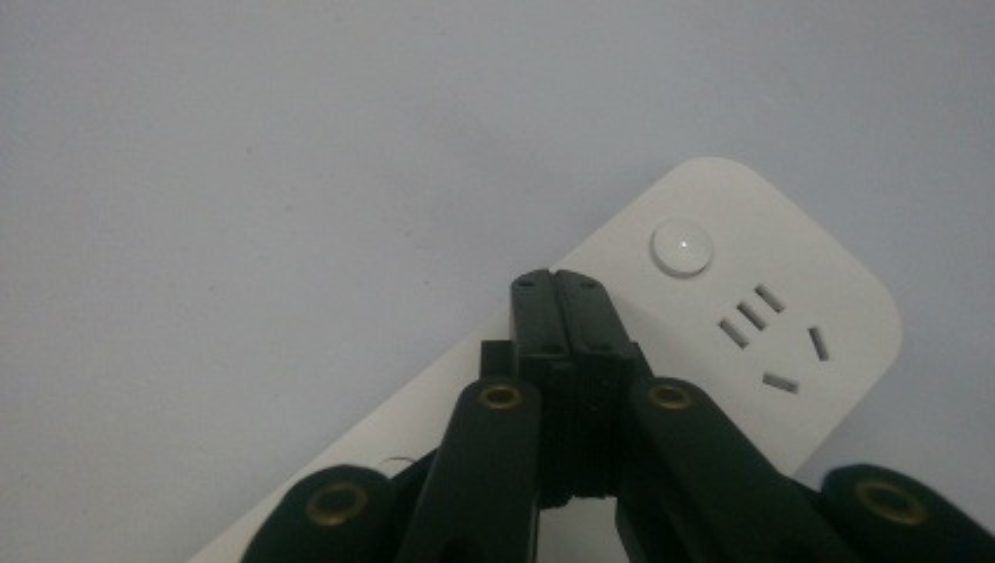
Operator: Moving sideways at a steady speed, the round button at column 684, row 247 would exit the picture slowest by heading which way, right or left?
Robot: left
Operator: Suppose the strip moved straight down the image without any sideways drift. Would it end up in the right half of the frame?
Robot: yes
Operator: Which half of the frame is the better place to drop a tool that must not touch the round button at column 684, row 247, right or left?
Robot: left
